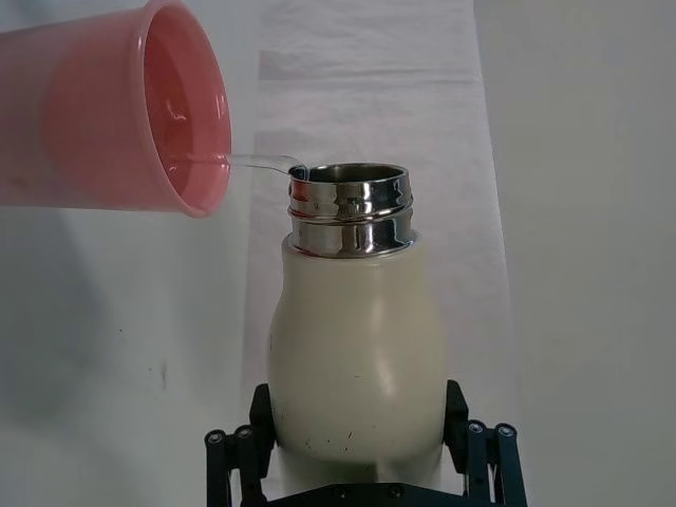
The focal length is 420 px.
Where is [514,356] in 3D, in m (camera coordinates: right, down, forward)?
(0.202, 0.112, 0.483)

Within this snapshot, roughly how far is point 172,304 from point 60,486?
0.13 meters

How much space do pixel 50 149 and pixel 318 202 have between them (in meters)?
0.08

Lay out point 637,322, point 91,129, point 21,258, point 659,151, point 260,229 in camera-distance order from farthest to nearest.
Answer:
point 659,151, point 637,322, point 260,229, point 21,258, point 91,129

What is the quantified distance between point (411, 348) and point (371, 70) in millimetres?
552

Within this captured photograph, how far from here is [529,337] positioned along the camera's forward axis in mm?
731

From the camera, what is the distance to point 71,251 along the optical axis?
192 millimetres

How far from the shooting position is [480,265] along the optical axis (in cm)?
50.9

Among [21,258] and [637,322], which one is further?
[637,322]

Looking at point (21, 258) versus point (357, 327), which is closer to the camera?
point (357, 327)

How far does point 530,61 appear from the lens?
87.4 centimetres

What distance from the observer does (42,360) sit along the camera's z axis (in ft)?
0.56

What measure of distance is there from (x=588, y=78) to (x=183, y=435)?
3.125 ft

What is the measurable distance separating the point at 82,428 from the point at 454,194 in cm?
46.6

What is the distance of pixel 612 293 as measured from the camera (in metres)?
0.74

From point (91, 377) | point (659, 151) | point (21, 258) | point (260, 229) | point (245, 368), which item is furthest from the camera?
point (659, 151)

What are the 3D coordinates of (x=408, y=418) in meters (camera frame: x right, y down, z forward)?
(0.023, 0.054, 0.141)

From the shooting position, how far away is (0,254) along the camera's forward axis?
15.5 centimetres

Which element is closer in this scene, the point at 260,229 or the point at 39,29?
the point at 39,29

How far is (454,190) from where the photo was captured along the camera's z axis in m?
0.54

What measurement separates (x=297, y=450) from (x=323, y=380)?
0.03m

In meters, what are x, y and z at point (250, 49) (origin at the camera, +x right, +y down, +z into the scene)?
(-0.109, -0.255, 0.498)

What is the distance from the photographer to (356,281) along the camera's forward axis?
0.431 ft
